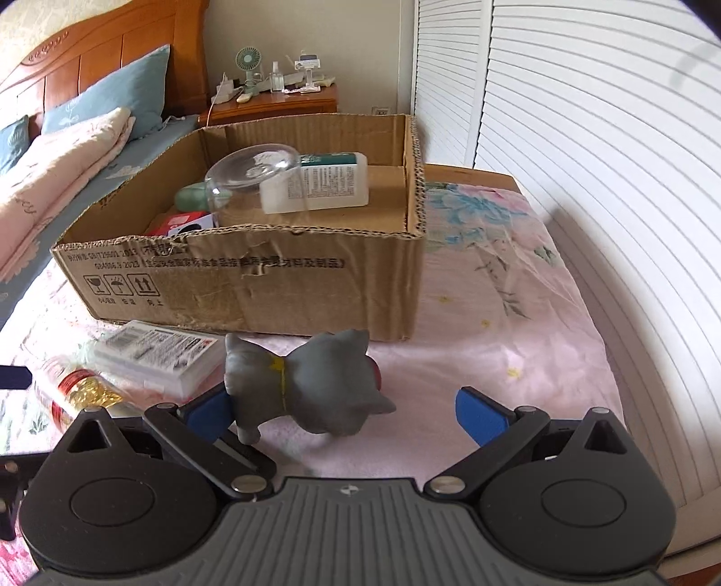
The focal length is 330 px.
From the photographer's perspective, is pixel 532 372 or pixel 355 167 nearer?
pixel 532 372

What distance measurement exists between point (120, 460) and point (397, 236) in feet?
0.424

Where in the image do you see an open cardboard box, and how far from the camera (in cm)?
(252, 279), 16.8 cm

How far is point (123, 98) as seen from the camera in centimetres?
80.8

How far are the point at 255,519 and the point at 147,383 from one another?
0.165 metres

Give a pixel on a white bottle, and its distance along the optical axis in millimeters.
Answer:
(315,189), 242 millimeters

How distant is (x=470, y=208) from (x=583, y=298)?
221 mm

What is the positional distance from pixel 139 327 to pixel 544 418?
236mm

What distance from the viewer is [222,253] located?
157mm

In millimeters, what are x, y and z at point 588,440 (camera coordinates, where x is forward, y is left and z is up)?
(64, -60, -33)

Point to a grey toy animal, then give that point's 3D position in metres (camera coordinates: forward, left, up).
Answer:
(315, 383), at (0.119, 0.012, -0.026)

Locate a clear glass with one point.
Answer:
[252,169]

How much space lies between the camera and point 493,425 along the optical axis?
0.098 meters

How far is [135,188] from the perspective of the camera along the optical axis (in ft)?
0.824

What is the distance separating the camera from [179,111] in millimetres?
1019

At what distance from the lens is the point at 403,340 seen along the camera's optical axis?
19.3cm

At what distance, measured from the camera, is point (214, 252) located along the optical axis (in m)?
0.157

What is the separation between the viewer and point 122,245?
157 millimetres

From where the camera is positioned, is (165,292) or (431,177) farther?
(431,177)

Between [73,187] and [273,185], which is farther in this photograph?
[73,187]

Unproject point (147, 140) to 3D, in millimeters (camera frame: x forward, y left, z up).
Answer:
(859, 666, 557)
